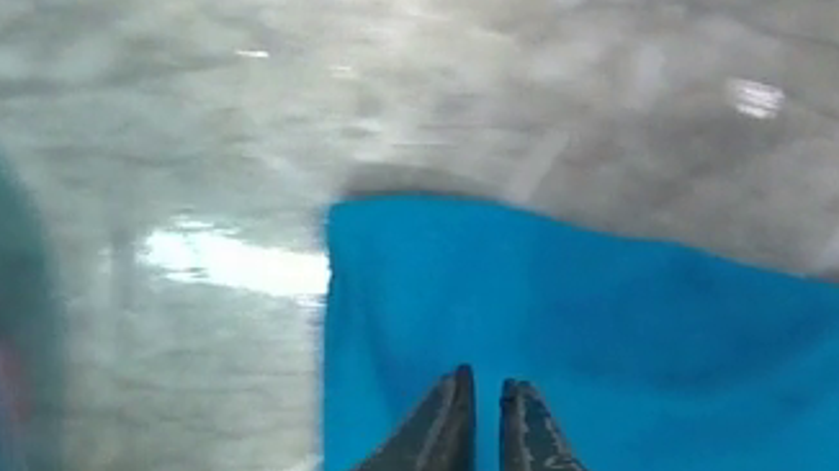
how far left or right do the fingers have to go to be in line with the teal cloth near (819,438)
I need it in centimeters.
It's 6 centimeters to the right.
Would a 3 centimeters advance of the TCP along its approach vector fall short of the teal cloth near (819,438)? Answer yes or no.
No.
